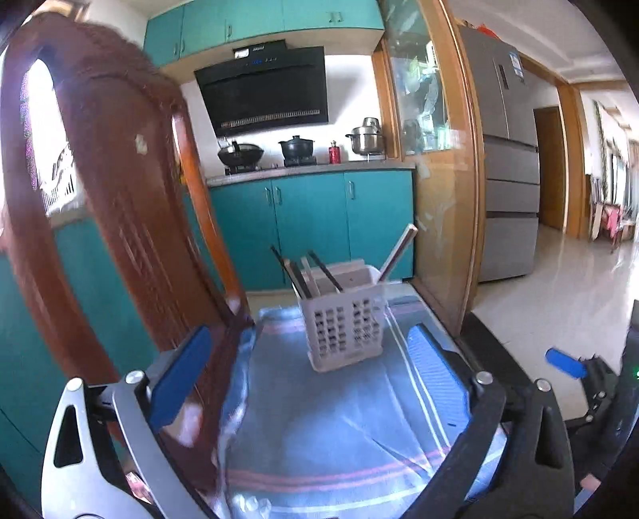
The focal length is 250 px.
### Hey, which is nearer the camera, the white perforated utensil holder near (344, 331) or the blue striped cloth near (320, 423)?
the blue striped cloth

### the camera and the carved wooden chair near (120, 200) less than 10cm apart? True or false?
false

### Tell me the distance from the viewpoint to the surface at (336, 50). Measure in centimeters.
143.8cm

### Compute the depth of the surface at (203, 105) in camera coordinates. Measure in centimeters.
162.9cm

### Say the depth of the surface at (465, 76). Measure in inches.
24.0in

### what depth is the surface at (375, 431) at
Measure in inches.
10.6in

